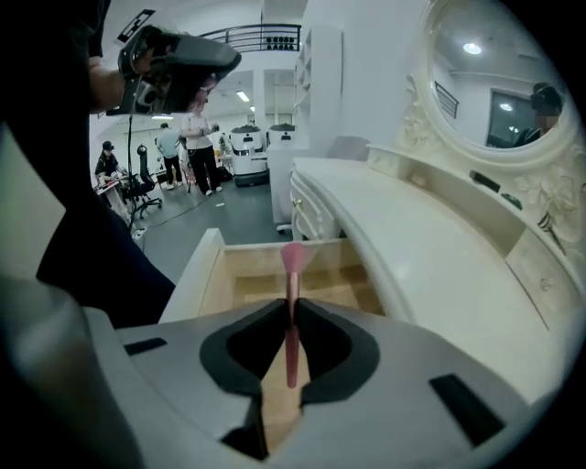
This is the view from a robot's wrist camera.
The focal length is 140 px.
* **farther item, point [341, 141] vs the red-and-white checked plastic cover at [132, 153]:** No red-and-white checked plastic cover in this image
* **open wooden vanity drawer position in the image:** [197, 275]
